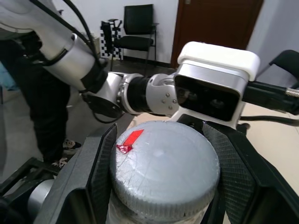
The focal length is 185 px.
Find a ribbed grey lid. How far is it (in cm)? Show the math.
Position in the image: (164, 163)
Edges: (110, 172), (220, 172)
Size in pixels = 220 − 110 = 110 px
Real size ≈ 4.3 cm
Distance = focal length × real size / size in pixels = 185 × 4.3 / 110 = 7.2 cm
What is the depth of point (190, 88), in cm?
12.6
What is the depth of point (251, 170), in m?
0.060
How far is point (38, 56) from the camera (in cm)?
24.4
